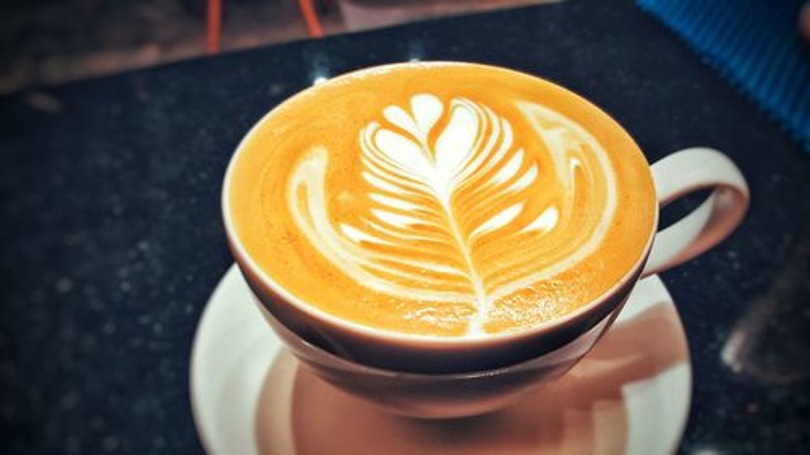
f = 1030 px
(1) What is the longest measurement of the coffee cup @ (x=499, y=287) in mm?
Solution: 132 mm
(2) Before the grasp: does the white ceramic cup @ (x=494, y=352) fit within a 200 mm grip aperture? Reply YES or NO.
Solution: YES
(3) how long is the cup rim @ (x=404, y=335) actually, not in the image
[mm]
Solution: 97 mm
(4) If I'm looking through this camera, how far away is the white ceramic cup @ (x=494, y=352) in mm?
Solution: 233 mm
